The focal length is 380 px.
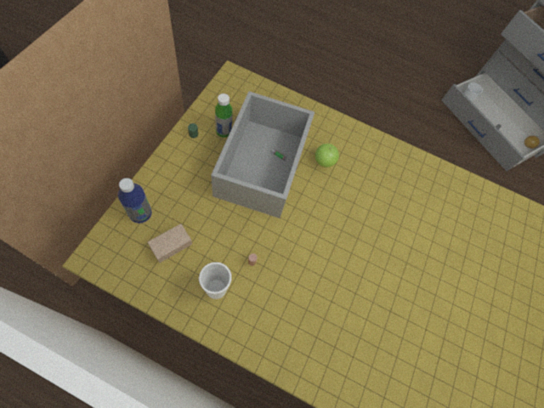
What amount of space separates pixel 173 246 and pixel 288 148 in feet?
1.51

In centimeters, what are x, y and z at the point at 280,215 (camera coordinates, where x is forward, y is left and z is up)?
(103.6, -2.2, -3.2)

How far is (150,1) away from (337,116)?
0.68 m

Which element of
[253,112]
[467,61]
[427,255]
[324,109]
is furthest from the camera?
[467,61]

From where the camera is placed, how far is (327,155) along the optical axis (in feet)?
3.58

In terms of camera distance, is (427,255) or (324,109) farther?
(324,109)

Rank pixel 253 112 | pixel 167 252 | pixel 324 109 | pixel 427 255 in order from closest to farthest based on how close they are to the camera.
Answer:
pixel 167 252
pixel 427 255
pixel 253 112
pixel 324 109

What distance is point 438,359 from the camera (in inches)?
36.72

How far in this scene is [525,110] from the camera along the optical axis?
2.00 meters

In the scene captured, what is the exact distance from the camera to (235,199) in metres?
1.03

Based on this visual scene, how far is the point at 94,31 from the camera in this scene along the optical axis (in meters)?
0.99

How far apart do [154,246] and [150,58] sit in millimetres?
695

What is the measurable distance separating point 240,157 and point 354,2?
1.91 meters

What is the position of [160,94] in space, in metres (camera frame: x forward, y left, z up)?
(1.440, 0.429, 0.419)

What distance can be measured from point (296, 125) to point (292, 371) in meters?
0.68

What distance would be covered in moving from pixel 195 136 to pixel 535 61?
1.63 m

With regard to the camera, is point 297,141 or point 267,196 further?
point 297,141

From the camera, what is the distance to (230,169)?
3.614ft

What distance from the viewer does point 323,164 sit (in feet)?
3.64

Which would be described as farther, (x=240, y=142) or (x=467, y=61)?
(x=467, y=61)

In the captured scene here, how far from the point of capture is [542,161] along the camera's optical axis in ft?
6.76

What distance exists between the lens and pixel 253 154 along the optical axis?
1.13m

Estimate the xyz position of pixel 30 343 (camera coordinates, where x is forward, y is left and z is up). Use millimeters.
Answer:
(340, 219, -127)
